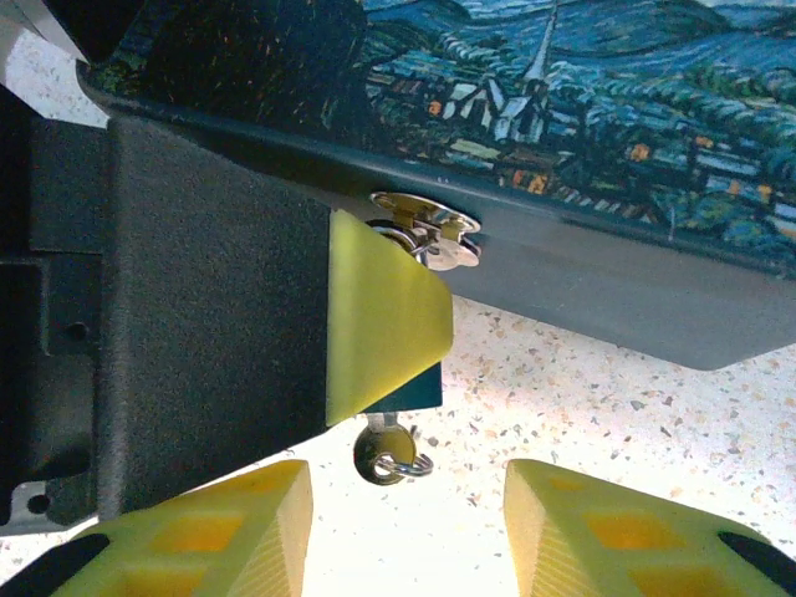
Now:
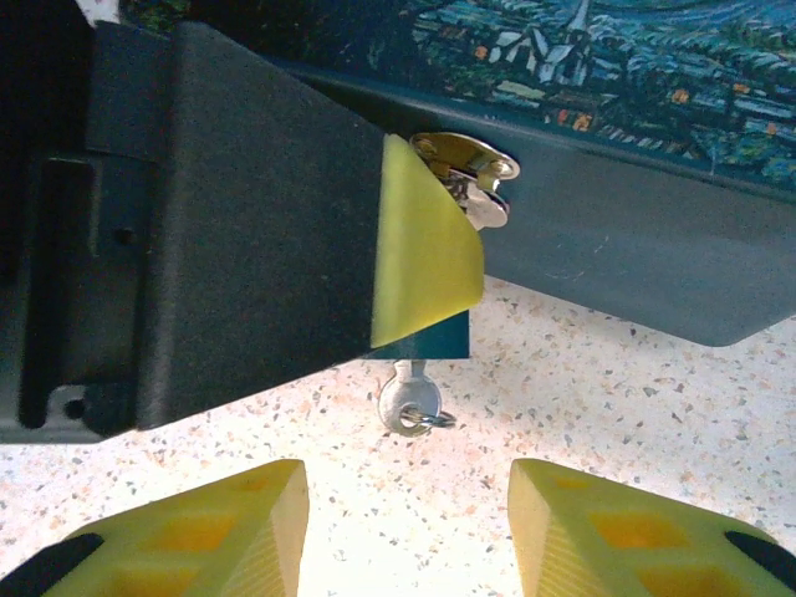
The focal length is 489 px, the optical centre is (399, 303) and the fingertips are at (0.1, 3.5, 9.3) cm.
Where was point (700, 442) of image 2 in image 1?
[691, 456]
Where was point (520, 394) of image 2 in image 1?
[505, 410]
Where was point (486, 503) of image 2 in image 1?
[476, 514]
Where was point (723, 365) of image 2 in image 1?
[713, 376]
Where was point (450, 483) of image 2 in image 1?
[441, 496]
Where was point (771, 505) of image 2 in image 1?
[765, 521]
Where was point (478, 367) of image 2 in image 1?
[461, 384]
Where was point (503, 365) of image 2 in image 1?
[486, 380]
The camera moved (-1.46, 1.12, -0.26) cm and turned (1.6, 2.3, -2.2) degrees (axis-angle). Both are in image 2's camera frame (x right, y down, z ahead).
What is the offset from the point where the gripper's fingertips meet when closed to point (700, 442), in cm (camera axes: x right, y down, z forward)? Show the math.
Match in image 1: (691, 456)
Lens distortion: small
With the camera's turn undone = (691, 456) rotated by (-1.6, -2.3, 2.2) degrees = (661, 478)
Shift in x = 661 - 700 = -39 px
Pixels from centre = 661 - 399 = 262 px
Depth = (focal length * move right - pixels from centre * move ahead) / shift = (489 * (-1.46) - 262 * (-0.26)) / (-39) = (-713.94 - (-68.12)) / (-39) = -645.82 / (-39) = 16.6 cm
Right of the camera: about 10.4 cm
Down from the camera: about 4.8 cm
Offset = (right, down, depth) - fingertips = (10.4, 4.8, 16.6) - (0.1, 3.5, 9.3) = (10.3, 1.3, 7.3) cm
Would the fingertips close on that exact spot? no
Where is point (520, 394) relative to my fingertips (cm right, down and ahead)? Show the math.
Match in image 1: (505, 410)
Lens distortion: small
With the camera's turn undone = (505, 410) rotated by (-1.6, -2.3, 2.2) degrees = (481, 427)
Shift in x = 481 - 520 = -39 px
Pixels from centre = 481 - 399 = 82 px
Depth = (focal length * move right - pixels from centre * move ahead) / shift = (489 * (-1.46) - 82 * (-0.26)) / (-39) = (-713.94 - (-21.32)) / (-39) = -692.62 / (-39) = 17.8 cm
Right of the camera = (x - centre x) * depth / focal length = (520 - 399) * 17.8 / 489 = 4.4 cm
Down from the camera = (y - centre y) * depth / focal length = (394 - 303) * 17.8 / 489 = 3.3 cm
Offset = (right, down, depth) - fingertips = (4.4, 3.3, 17.8) - (0.1, 3.5, 9.3) = (4.3, -0.2, 8.5) cm
Would the fingertips close on that exact spot? no
